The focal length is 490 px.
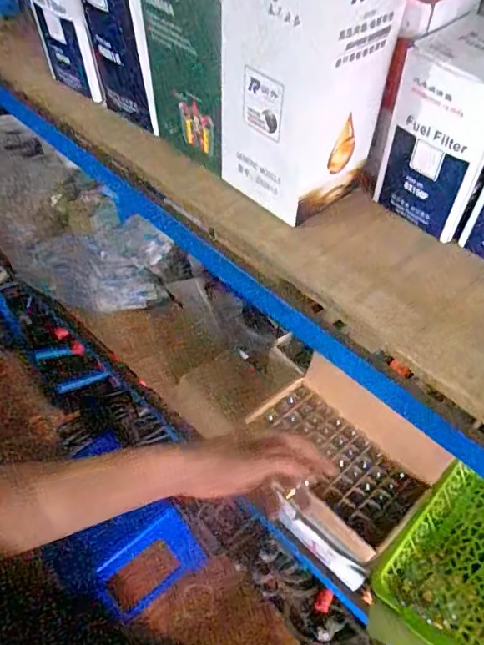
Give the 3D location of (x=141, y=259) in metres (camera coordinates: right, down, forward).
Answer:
(-0.200, -0.117, 1.034)

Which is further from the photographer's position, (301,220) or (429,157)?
(301,220)

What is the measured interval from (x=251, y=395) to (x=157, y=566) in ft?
2.199

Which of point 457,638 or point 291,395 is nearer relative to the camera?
point 457,638

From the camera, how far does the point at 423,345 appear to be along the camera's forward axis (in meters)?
0.369

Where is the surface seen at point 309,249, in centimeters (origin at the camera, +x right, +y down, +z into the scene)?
(6.0, -5.8, 43.0)

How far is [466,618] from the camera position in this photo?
1.990 feet

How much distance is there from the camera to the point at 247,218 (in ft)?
1.521

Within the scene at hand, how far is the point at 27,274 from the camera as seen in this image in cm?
105.5

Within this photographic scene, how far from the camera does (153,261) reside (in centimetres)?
103.5

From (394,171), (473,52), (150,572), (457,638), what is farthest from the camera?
(150,572)

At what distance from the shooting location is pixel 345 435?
74.0 cm

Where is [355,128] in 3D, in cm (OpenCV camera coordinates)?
(9.7, -15.7, 42.7)

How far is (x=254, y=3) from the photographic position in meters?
0.366

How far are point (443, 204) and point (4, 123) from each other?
1056 millimetres

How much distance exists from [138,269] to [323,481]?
592 mm

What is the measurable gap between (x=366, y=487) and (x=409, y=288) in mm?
388

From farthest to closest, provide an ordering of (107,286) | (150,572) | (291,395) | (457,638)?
(150,572), (107,286), (291,395), (457,638)

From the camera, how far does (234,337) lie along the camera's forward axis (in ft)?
3.319

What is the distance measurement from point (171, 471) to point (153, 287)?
638 millimetres

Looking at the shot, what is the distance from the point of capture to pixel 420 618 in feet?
2.008

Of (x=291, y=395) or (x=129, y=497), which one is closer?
(x=129, y=497)

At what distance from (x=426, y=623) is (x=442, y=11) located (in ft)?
2.235
